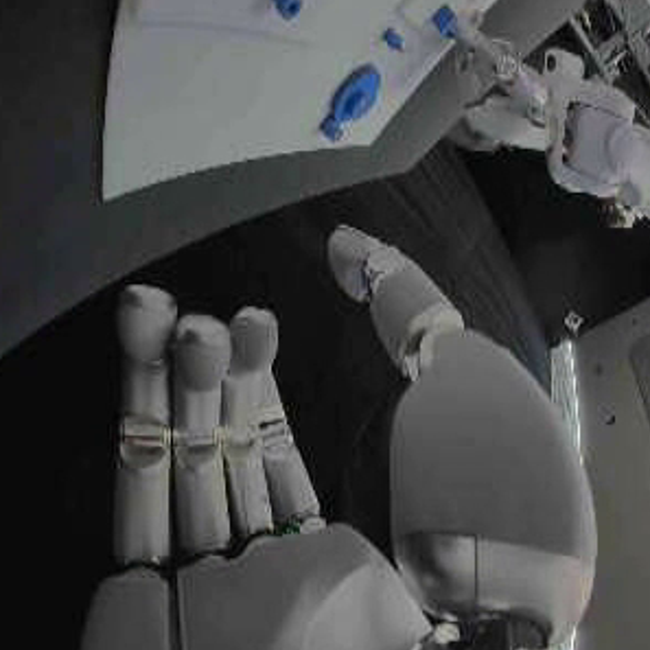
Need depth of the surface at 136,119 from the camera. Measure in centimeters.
Approximately 14.5 centimeters.
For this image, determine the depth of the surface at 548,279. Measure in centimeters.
253.4 centimeters from the camera.
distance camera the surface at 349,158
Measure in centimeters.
47.4 centimeters, roughly.
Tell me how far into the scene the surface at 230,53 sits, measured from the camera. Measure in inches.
I'd say 6.2 inches.
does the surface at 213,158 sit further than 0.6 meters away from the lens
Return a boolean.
False
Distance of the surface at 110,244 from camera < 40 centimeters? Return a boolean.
True
